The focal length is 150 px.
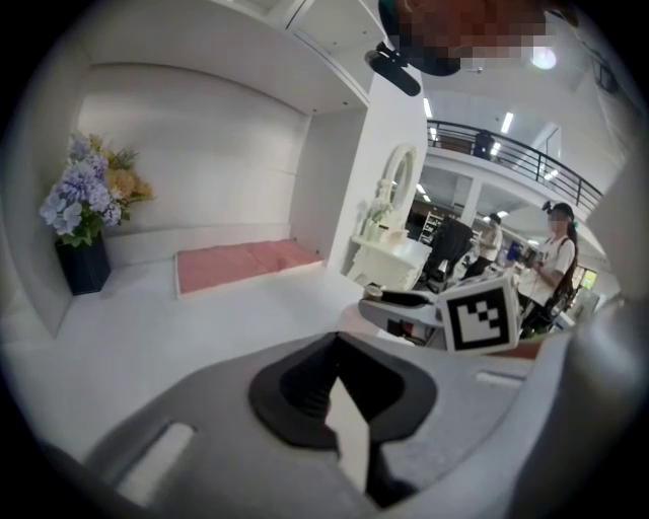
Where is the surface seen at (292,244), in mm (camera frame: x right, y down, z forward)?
(-134, -53, 557)

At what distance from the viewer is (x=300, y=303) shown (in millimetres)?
319

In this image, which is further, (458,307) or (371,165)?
(371,165)

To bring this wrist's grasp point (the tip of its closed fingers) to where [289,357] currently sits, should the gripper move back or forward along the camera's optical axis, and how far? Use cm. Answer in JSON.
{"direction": "back", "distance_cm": 3.7}

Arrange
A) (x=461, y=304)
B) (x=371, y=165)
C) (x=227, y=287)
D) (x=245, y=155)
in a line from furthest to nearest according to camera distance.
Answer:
(x=371, y=165) → (x=245, y=155) → (x=227, y=287) → (x=461, y=304)

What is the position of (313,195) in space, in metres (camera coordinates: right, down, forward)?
(-0.050, -0.214, 0.487)

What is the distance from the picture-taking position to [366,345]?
0.279 ft

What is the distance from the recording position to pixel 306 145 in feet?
1.544

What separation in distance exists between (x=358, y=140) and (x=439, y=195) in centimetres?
478.0

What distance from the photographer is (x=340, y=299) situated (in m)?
0.367

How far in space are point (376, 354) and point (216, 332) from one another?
0.247m

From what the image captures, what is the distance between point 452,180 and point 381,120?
11.943ft

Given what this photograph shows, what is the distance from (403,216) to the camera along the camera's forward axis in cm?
159.6

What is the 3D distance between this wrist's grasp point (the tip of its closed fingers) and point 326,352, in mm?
24

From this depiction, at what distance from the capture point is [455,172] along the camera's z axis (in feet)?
7.867

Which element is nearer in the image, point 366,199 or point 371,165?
point 371,165

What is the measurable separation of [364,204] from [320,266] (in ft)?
2.152

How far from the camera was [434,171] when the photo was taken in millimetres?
2891

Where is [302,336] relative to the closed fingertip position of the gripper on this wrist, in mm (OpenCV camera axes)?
(-53, 80, 137)

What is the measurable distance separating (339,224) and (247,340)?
36.9 centimetres

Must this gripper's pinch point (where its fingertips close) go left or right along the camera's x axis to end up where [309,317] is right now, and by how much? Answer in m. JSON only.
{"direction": "left", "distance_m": 0.045}

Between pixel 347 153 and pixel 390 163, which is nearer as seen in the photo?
pixel 347 153

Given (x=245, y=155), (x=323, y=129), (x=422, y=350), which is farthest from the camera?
(x=323, y=129)

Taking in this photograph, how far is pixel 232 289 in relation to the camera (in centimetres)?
29.1

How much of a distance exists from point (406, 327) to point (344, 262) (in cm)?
93.1

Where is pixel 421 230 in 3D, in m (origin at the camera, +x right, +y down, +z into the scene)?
(3.507, -1.086, 5.257)

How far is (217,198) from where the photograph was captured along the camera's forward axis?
36.6 centimetres
